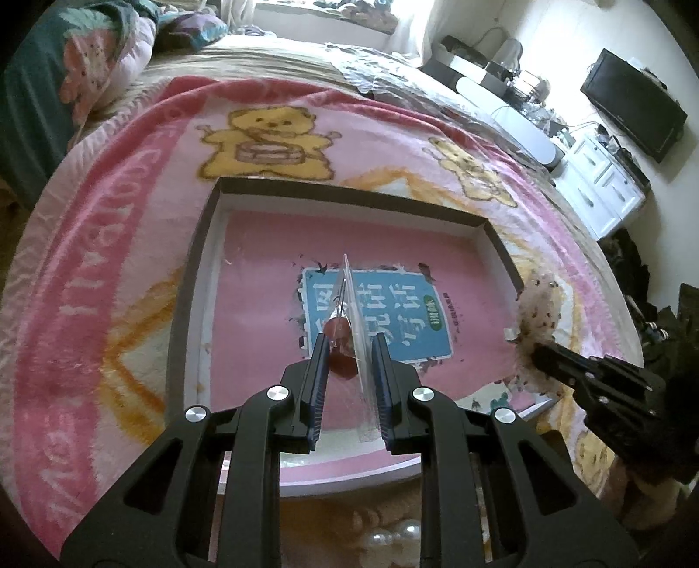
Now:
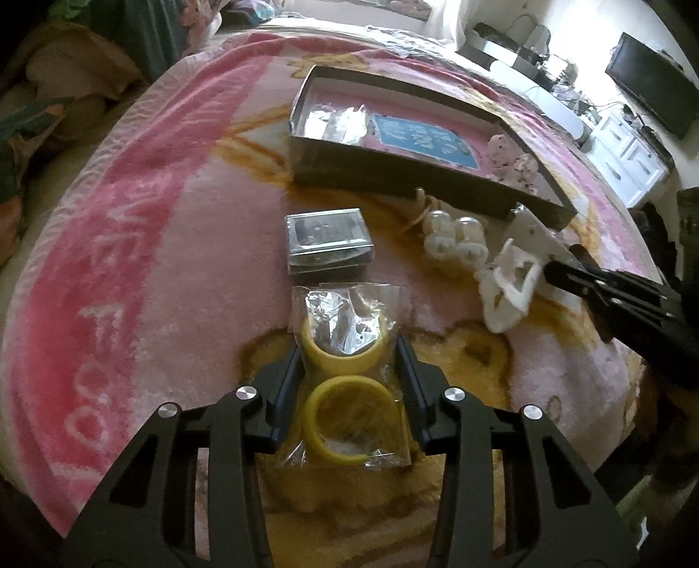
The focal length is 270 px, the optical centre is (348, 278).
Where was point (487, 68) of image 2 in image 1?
[454, 87]
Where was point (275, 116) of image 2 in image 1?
[160, 310]
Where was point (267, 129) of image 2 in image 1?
[151, 348]
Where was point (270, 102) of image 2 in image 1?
[158, 260]
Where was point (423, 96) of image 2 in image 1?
[383, 207]
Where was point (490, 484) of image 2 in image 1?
on the gripper
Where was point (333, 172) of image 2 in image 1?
hidden
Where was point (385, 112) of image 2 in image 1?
[323, 259]
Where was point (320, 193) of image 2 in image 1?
hidden
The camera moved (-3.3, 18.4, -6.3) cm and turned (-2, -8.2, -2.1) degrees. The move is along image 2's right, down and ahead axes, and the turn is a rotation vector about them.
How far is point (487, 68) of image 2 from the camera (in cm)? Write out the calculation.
Same point in image 1: (454, 87)
Lens distortion: too large to triangulate
Depth by eye ≈ 163.2 cm
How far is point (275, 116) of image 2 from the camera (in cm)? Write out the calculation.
Same point in image 1: (160, 310)
Lens distortion: too large to triangulate
Depth by eye ≈ 24.5 cm
